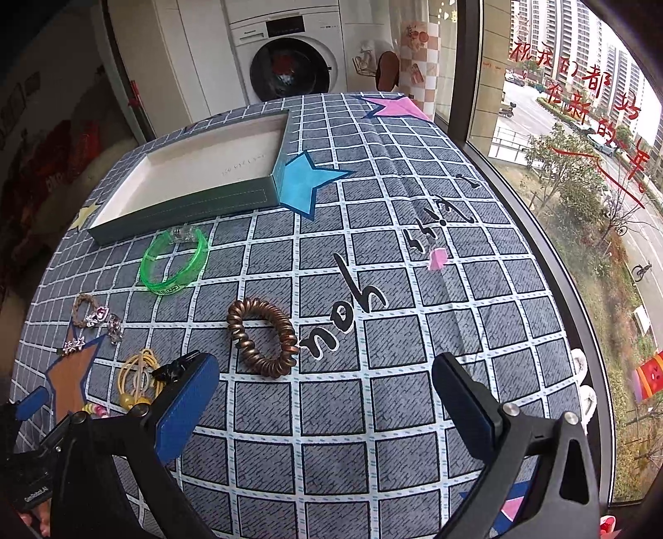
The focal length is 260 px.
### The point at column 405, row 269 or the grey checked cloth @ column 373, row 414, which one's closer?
The grey checked cloth @ column 373, row 414.

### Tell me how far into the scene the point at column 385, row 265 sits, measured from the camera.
0.188 m.

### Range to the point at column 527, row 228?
0.656 m.

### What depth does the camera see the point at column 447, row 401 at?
0.087 m.

